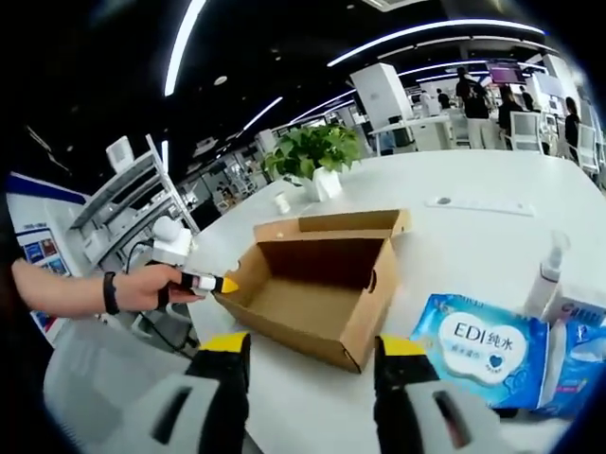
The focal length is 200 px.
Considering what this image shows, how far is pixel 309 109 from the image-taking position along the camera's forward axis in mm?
5239

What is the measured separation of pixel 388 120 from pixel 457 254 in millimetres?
5482

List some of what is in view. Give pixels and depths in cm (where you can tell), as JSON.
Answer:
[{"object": "white pump bottle", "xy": [544, 279]}, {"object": "white table", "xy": [473, 236], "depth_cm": 28.0}]

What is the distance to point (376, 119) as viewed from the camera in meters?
4.471

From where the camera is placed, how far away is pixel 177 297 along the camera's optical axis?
28.1cm

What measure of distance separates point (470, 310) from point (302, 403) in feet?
0.732

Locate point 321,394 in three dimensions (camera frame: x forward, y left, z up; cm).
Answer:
(18.8, -1.2, -18.2)

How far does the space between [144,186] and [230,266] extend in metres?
3.041

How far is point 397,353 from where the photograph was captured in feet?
0.266

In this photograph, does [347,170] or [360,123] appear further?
[360,123]

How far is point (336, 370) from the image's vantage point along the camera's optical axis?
0.696 feet

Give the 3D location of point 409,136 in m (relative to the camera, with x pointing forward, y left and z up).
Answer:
(3.451, -2.087, 2.276)

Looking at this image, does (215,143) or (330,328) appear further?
(215,143)

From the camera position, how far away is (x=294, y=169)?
676 millimetres

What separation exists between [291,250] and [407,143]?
4358 mm

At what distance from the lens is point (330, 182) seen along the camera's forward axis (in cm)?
73.5

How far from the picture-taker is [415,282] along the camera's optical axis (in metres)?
0.275
